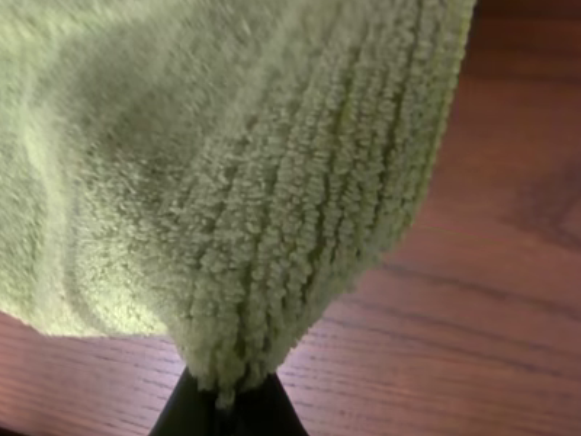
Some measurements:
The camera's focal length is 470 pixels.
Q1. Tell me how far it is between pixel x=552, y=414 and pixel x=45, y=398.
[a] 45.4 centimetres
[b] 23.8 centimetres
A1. b

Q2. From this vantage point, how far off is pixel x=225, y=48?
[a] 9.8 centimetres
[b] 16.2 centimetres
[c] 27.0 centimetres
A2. b

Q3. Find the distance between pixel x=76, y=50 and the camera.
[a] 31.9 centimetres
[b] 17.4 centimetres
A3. b

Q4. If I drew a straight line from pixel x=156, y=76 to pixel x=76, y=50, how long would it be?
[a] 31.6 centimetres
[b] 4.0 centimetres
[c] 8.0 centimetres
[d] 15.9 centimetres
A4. b

